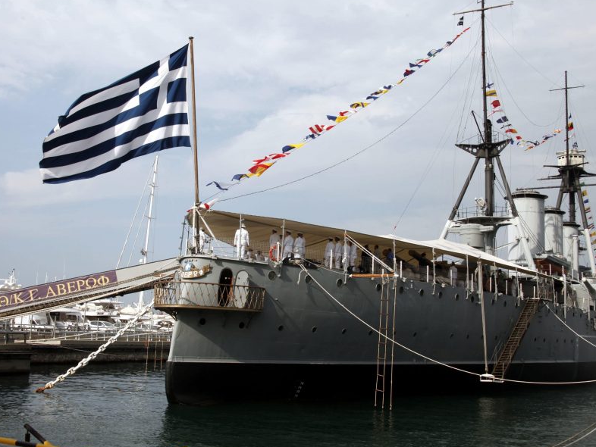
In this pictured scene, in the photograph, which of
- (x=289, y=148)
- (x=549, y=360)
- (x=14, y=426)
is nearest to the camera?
(x=14, y=426)

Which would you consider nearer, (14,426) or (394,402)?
(14,426)

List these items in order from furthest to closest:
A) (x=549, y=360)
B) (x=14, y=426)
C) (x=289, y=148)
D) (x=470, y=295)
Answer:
(x=549, y=360), (x=470, y=295), (x=289, y=148), (x=14, y=426)

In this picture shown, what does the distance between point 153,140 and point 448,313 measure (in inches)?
496

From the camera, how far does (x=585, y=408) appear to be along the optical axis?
78.0ft

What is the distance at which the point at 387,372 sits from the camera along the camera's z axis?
2243 cm

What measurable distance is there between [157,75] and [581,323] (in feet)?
86.1

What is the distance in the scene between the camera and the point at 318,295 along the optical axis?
20.2 metres

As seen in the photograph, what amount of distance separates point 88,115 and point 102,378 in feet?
54.5

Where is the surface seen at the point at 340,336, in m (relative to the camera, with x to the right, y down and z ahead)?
(1.32, 3.55, 20.77)

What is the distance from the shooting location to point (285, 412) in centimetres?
1877

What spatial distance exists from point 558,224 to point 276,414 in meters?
29.5

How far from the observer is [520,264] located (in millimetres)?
34722

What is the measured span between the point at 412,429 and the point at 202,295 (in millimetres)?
6853

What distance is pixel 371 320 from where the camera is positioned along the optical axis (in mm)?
21480

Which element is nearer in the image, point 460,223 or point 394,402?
point 394,402

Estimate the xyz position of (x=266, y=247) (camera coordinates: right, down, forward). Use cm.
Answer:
(-122, 93, 2542)

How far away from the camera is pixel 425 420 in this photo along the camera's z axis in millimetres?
18989

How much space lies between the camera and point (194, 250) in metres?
19.9

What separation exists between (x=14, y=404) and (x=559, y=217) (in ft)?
112

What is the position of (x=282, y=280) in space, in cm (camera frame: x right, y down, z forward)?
(-47, 173, 1981)

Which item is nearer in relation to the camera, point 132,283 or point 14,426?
point 14,426

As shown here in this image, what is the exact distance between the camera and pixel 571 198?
162ft
